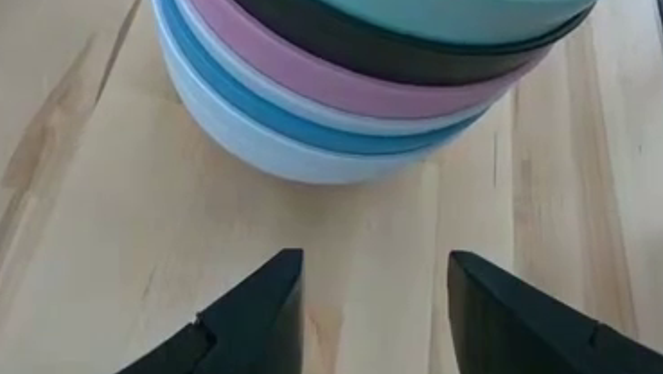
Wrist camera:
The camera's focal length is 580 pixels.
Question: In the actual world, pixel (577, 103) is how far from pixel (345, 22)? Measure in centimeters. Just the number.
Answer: 28.1

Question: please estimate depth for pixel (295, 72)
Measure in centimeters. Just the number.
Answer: 16.5

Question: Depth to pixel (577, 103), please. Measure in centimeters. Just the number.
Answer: 37.7

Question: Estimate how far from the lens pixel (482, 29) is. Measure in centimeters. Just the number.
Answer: 14.7

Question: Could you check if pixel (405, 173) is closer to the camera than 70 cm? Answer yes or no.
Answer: yes

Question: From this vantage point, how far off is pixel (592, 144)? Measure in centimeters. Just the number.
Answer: 36.5

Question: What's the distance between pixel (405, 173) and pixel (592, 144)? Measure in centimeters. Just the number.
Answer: 13.9

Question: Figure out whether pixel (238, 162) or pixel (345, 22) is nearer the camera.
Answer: pixel (345, 22)

